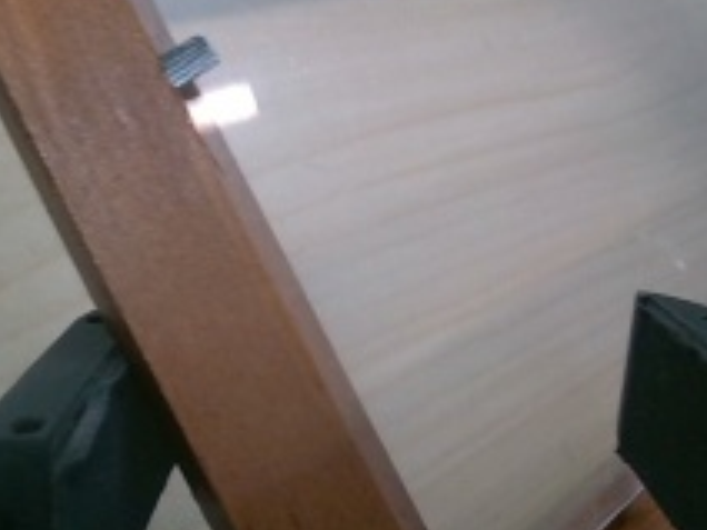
For this image, determine the depth of point x=21, y=491. Use centimetres. Roughly is fine. Format: JSON
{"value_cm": 6}
Can you tell me which is farther away, point x=605, y=108 or point x=365, y=255? Format: JSON
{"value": "point x=605, y=108"}
Any idea how far point x=605, y=108 is from point x=365, y=255 in centimetres? Roughly is fine. Format: JSON
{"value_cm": 12}
Please determine whether point x=558, y=391 is closer to the camera than point x=628, y=85. Format: JSON
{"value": true}
